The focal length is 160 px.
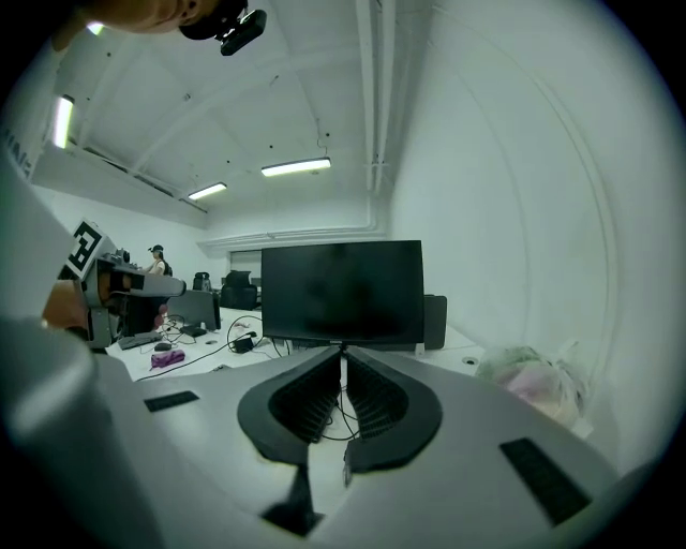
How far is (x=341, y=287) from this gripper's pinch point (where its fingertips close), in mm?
459

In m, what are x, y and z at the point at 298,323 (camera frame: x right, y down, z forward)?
(-0.165, 0.195, 0.582)

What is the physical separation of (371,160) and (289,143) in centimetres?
154.0

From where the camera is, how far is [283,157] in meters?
2.76

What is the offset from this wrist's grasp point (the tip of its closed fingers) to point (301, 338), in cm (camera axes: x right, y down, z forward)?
(-14.7, 20.0, 47.1)

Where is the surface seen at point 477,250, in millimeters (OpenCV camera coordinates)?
(694, -108, 693)

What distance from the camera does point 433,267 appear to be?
1293 millimetres

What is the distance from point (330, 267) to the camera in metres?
0.57

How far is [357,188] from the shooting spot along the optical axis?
137.77 inches

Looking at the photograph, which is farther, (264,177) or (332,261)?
(264,177)

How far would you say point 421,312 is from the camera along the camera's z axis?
0.52 metres

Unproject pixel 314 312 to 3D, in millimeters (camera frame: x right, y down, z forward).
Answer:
(-102, 150, 575)

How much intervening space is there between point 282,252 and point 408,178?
6.544 feet

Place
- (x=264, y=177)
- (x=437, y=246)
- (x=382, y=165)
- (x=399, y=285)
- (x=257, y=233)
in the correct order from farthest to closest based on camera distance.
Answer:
(x=257, y=233) > (x=264, y=177) > (x=382, y=165) > (x=437, y=246) > (x=399, y=285)

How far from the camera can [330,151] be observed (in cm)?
266.9

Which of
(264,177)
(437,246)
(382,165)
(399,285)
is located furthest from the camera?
(264,177)

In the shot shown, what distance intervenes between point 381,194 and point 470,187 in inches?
121.47

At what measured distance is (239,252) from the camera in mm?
4566

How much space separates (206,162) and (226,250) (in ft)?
8.82

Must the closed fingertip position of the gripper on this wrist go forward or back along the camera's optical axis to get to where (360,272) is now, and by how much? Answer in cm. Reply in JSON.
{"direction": "forward", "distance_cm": 45.2}

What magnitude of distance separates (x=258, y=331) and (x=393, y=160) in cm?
318.0

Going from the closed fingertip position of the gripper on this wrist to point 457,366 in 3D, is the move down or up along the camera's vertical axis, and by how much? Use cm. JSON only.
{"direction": "down", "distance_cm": 30.4}

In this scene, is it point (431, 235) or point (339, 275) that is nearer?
point (339, 275)

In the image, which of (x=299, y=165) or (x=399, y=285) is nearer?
(x=399, y=285)

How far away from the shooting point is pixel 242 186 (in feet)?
11.69

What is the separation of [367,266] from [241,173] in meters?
4.18

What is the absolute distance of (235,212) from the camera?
13.632 ft
